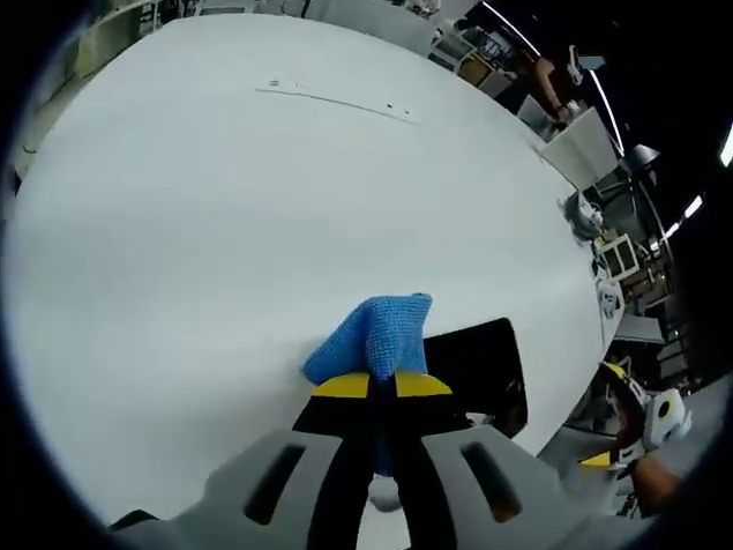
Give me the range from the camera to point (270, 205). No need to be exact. 8 in
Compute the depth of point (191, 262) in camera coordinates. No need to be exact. 7 in
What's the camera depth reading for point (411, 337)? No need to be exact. 5 in
